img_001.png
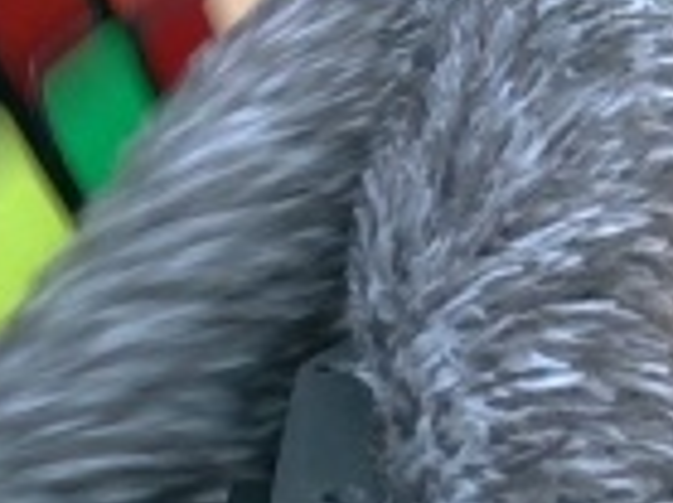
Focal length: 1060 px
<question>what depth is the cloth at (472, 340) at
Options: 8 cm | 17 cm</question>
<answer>8 cm</answer>
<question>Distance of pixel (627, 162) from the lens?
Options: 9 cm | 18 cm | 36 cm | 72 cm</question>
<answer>9 cm</answer>
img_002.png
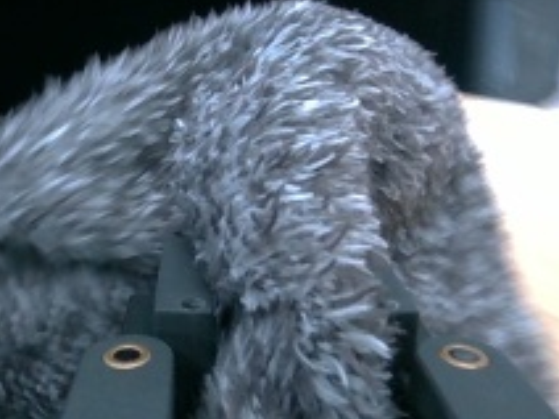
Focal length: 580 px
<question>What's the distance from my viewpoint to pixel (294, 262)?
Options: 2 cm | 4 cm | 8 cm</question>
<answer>8 cm</answer>
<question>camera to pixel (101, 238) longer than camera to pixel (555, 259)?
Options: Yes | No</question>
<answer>No</answer>
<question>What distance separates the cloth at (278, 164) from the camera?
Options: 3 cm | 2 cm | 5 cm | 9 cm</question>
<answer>9 cm</answer>
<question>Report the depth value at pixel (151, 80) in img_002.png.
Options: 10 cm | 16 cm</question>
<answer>10 cm</answer>
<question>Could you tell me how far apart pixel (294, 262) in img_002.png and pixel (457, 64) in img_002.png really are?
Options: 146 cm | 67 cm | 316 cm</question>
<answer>146 cm</answer>
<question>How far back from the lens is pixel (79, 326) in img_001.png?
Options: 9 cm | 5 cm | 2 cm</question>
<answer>9 cm</answer>
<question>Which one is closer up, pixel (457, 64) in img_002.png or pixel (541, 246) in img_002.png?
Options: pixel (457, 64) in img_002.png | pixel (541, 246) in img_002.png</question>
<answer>pixel (541, 246) in img_002.png</answer>
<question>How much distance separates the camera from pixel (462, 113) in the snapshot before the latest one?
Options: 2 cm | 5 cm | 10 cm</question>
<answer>10 cm</answer>
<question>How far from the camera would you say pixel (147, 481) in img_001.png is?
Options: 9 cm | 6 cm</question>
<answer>9 cm</answer>
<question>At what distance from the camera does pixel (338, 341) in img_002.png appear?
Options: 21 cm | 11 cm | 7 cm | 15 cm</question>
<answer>7 cm</answer>
